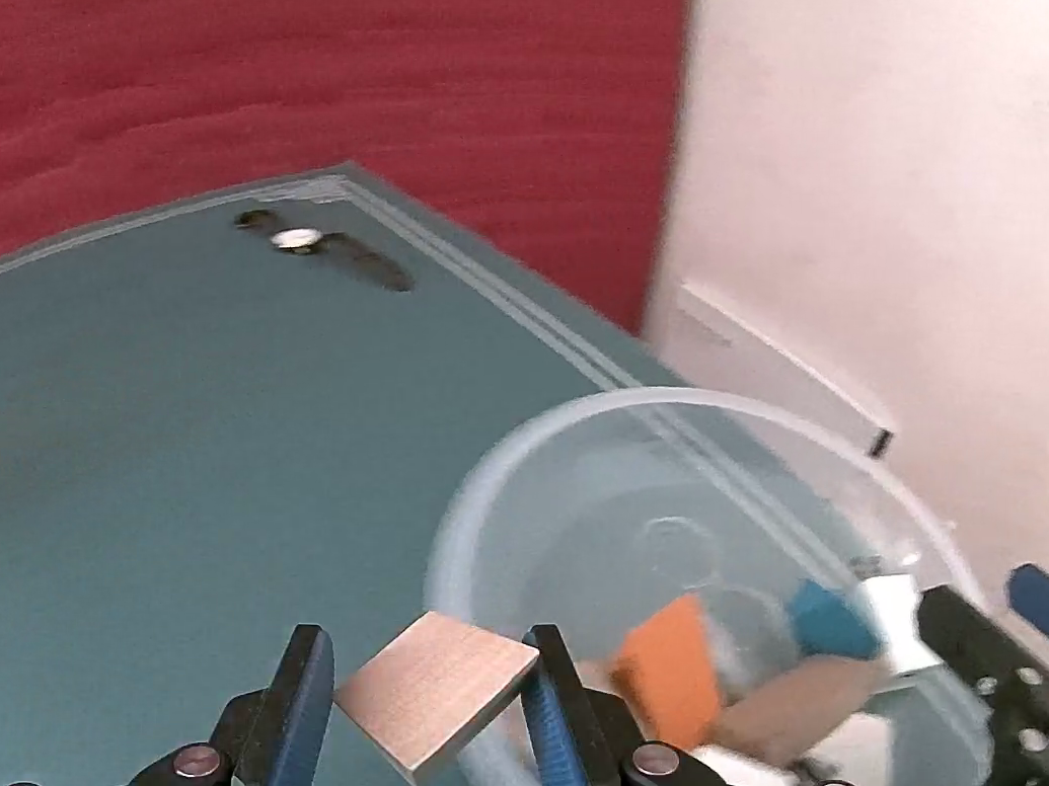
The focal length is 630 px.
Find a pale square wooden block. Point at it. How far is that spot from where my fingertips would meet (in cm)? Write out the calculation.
Where the fingertips would meet: pixel (432, 644), depth ≈ 13.1 cm
Pale square wooden block: pixel (442, 679), depth ≈ 10.9 cm
Forward = object depth − fingertip depth = 10.9 − 13.1 = -2.2 cm
Right of the fingertips ≈ 0.2 cm
Down from the fingertips ≈ 0.1 cm
Straight-line distance = √(forward² + right² + down²) = √((-2.2)² + 0.2² + 0.1²) = 2.2 cm
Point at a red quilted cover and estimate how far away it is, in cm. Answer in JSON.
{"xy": [380, 6], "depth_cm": 48.0}
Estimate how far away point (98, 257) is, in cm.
42.3
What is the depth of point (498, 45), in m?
0.559
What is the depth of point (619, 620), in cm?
21.4
